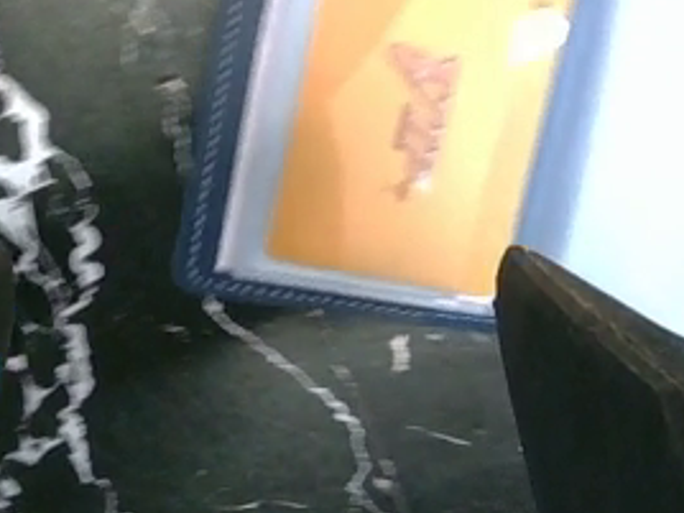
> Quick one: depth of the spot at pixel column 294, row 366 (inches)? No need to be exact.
I'd say 9 inches.
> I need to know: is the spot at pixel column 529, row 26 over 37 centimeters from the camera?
Nope.
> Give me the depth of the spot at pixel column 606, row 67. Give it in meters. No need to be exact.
The depth is 0.22 meters.
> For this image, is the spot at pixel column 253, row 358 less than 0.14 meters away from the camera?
Nope.
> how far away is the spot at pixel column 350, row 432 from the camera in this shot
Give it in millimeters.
About 239 millimeters from the camera.
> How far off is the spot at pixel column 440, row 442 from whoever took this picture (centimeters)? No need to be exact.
It's roughly 24 centimeters from the lens.
